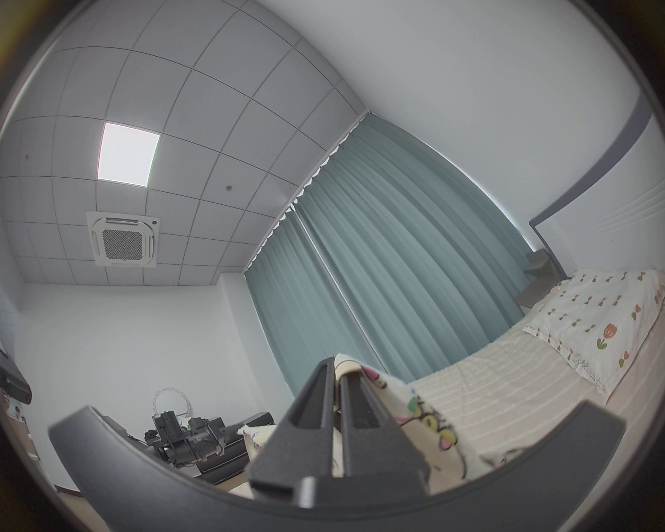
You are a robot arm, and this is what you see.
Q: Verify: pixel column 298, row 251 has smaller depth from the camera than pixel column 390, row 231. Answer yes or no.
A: no
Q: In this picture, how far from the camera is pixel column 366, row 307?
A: The depth is 1.74 meters.
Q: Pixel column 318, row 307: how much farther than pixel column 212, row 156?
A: Depth difference is 0.70 meters.
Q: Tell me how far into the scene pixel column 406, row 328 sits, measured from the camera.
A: Around 1.50 meters.
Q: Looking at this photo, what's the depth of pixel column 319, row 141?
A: Its depth is about 1.89 meters.
